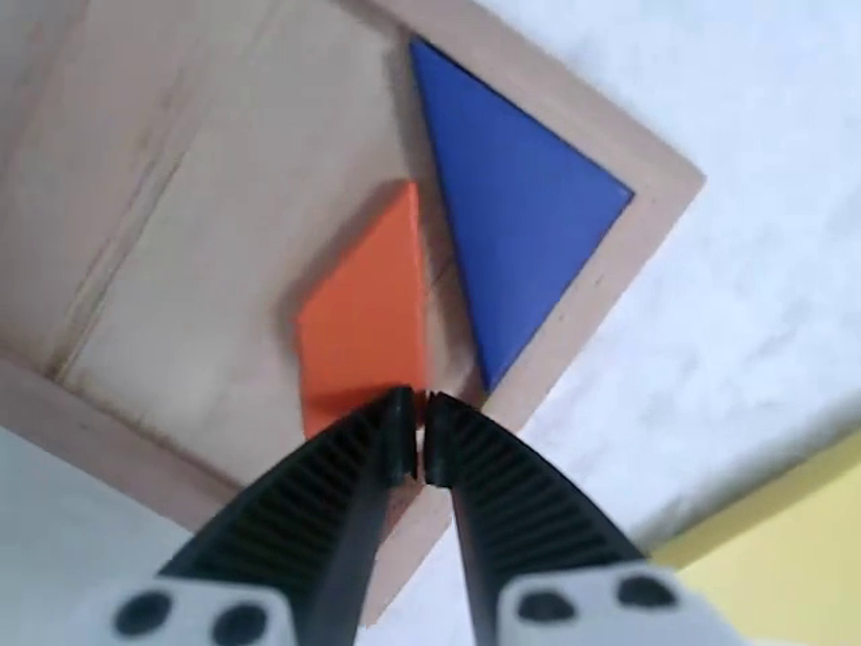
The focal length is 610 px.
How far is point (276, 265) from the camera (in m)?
0.12
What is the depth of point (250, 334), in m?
0.13
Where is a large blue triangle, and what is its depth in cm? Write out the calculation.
Position in the image: (518, 264)
Edges: (447, 216), (616, 179)
Span in pixels = √((616 − 447)² + (216 − 179)²) = 173 px
Physical span ≈ 3.3 cm
Depth = focal length × physical span / span in pixels = 610 × 3.3 / 173 = 11.6 cm
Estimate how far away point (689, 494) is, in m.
0.13
